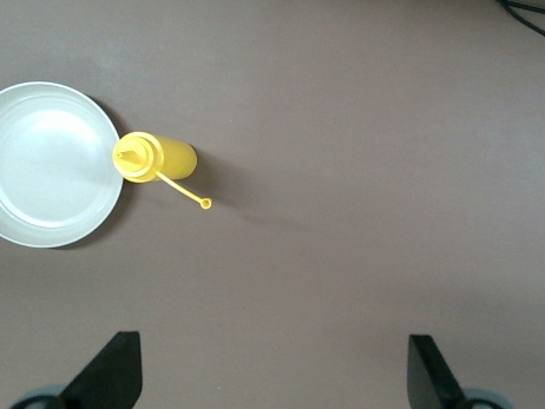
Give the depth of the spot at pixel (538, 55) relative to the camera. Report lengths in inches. 20.9 inches
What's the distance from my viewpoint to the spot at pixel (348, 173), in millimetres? 561 millimetres
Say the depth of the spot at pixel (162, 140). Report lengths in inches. 18.1 inches
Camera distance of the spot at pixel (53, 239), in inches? 22.7 inches
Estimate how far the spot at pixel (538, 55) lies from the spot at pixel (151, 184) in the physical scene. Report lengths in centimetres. 50.8 centimetres
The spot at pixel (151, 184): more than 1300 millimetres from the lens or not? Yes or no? no
